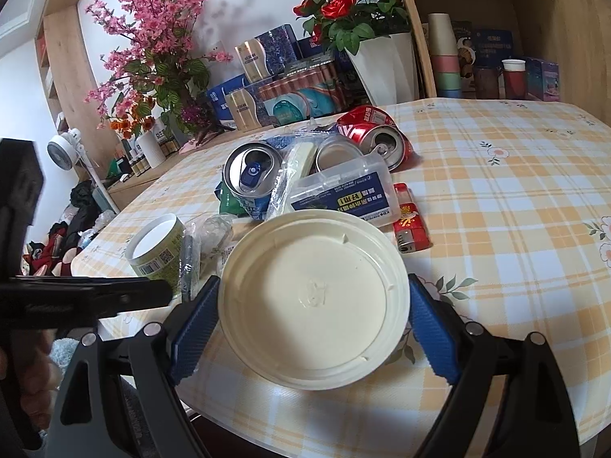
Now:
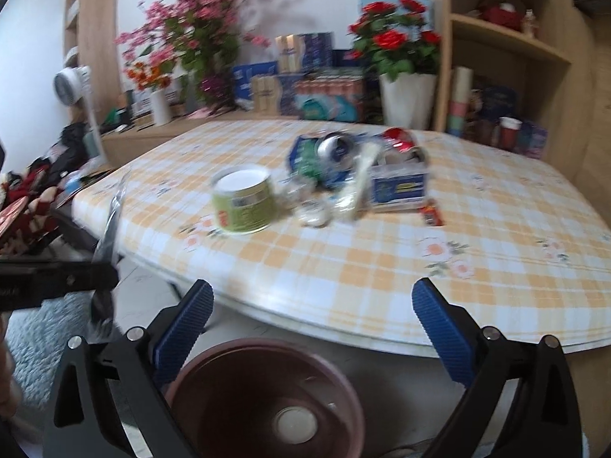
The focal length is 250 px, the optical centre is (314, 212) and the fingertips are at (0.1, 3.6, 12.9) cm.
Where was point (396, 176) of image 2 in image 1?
[330, 188]
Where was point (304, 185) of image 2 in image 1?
[208, 231]
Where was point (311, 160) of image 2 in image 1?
[229, 190]
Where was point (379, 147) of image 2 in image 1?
[313, 146]
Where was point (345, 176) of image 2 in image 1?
[267, 203]
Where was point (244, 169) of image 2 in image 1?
[163, 221]
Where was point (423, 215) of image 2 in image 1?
[395, 235]
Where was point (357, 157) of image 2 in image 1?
[281, 171]
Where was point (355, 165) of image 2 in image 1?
[278, 183]
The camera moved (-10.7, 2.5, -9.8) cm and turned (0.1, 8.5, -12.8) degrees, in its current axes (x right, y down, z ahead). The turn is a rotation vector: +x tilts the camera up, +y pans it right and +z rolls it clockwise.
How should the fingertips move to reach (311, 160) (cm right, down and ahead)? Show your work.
In image 1: (229, 190)
Lens distortion: small
Corrected for the turn = (229, 190) rotated by (-0.1, -8.5, 12.8) degrees = (193, 165)
Disparity in x = 193 - 311 = -118 px
Pixels from centre = 193 - 314 = -121 px
Depth = (focal length * move right - pixels from centre * move ahead) / disparity = (250 * (-10.7) - (-121) * (-9.8)) / (-118) = (-2675 - 1185.8) / (-118) = -3860.8 / (-118) = 32.7 cm
Right of the camera: about -0.4 cm
Down from the camera: about -7.0 cm
Offset = (right, down, depth) - fingertips = (-0.4, -7.0, 32.7) - (0.1, 3.6, 12.9) = (-0.5, -10.6, 19.8) cm
Between the fingers? no
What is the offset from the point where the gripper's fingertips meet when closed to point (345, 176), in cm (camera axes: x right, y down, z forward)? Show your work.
In image 1: (267, 203)
Lens distortion: small
Corrected for the turn = (267, 203) rotated by (-0.1, -8.5, 12.8) degrees = (231, 188)
Disparity in x = 231 - 345 = -114 px
Pixels from centre = 231 - 314 = -83 px
Depth = (focal length * move right - pixels from centre * move ahead) / disparity = (250 * (-10.7) - (-83) * (-9.8)) / (-114) = (-2675 - 813.4) / (-114) = -3488.4 / (-114) = 30.6 cm
Right of the camera: about 3.9 cm
Down from the camera: about -4.6 cm
Offset = (right, down, depth) - fingertips = (3.9, -4.6, 30.6) - (0.1, 3.6, 12.9) = (3.8, -8.2, 17.7) cm
Between the fingers? no
